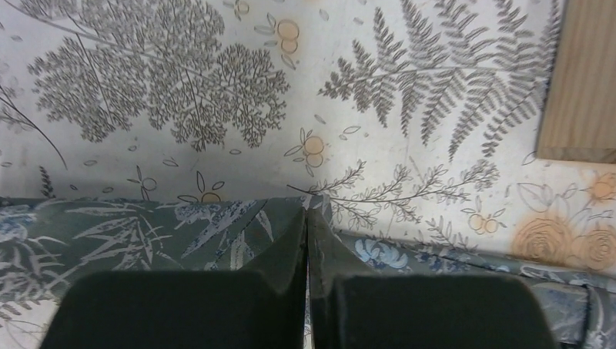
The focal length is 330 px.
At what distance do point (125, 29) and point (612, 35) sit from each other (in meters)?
0.235

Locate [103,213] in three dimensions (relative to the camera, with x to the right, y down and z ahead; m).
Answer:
(-0.089, 0.017, 0.145)

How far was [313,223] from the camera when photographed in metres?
0.122

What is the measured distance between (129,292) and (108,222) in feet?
0.431

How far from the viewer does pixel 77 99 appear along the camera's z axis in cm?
16.1

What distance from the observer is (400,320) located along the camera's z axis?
0.031m

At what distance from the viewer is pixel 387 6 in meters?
0.175

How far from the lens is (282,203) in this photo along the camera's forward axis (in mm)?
165

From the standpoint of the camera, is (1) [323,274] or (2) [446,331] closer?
(2) [446,331]

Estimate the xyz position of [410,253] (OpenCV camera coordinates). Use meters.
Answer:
(0.056, 0.043, 0.181)

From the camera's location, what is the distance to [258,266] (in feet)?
0.271

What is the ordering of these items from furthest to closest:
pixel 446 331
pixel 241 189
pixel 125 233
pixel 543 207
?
pixel 543 207 > pixel 241 189 > pixel 125 233 > pixel 446 331

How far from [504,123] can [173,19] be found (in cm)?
18.7

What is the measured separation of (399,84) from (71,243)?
6.78 inches

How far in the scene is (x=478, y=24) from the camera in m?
0.182

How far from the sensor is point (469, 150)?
0.618ft

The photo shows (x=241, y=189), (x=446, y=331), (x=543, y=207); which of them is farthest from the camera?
(x=543, y=207)

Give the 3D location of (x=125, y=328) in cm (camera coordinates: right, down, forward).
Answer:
(-1.7, 1.4, 3.1)

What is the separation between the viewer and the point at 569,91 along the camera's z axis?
0.176m

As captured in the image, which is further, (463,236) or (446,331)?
(463,236)

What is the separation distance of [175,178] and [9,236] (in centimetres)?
6.8

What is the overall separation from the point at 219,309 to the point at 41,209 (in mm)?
151
